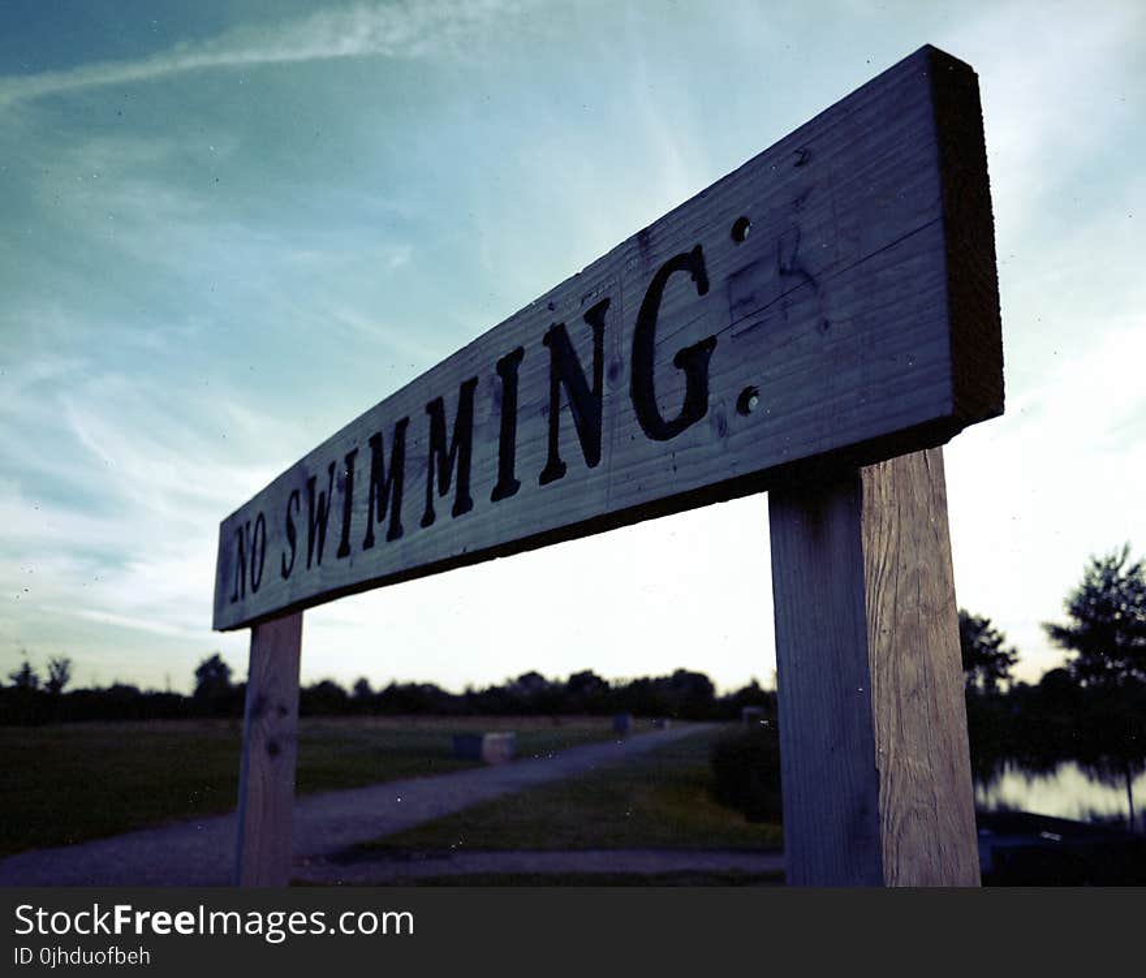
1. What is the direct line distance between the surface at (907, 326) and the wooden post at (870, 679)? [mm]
265 millimetres
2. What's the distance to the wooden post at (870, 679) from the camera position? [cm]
96.6 centimetres
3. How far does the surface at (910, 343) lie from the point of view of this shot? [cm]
92.8 centimetres
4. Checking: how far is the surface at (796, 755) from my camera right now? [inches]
39.7 inches
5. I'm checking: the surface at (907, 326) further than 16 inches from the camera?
Yep
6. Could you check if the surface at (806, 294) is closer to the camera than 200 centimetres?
Yep
